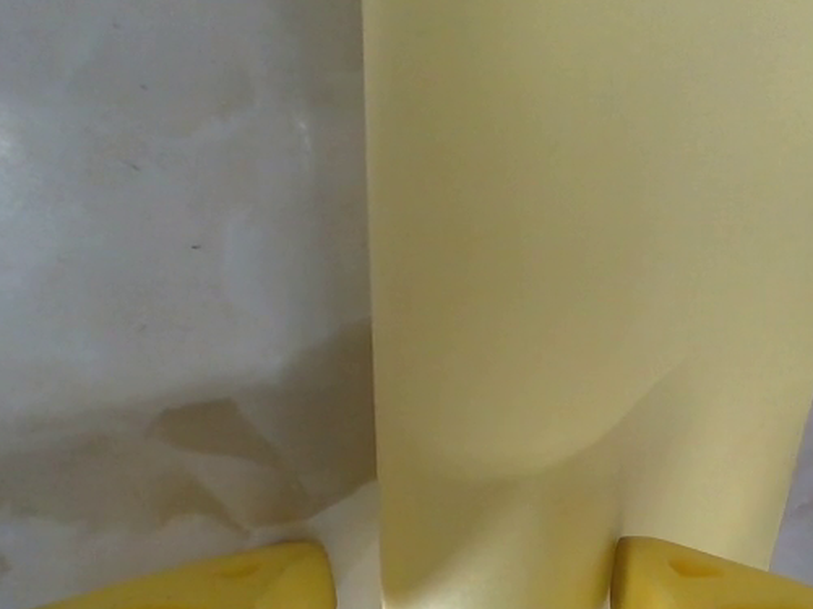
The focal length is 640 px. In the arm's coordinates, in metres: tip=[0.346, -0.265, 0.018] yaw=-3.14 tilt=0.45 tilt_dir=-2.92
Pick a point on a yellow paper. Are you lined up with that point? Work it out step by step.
Yellow paper: pixel (623, 129)
Where the gripper would land: (462, 566)
Offset right in the image ≈ 0.023 m
Offset up in the image ≈ 0.060 m
Image right, in the arm's axes = (cos(yaw), sin(yaw)) = (cos(-3.14), sin(-3.14)) = (-1.000, -0.002)
Image up, in the arm's axes = (-sin(yaw), cos(yaw)) = (0.002, -1.000)
Move = offset right · image right + offset up · image up = 0.023 · (-1.000, -0.002) + 0.060 · (0.002, -1.000) = (-0.023, -0.060) m
Goal = tip + move = (0.346, -0.265) + (-0.023, -0.060) = (0.323, -0.325) m
Distance to move = √((-0.023)² + (-0.060)²) = 0.064 m
Lined up (within 0.02 m)? 0.064 ≥ 0.02, so no
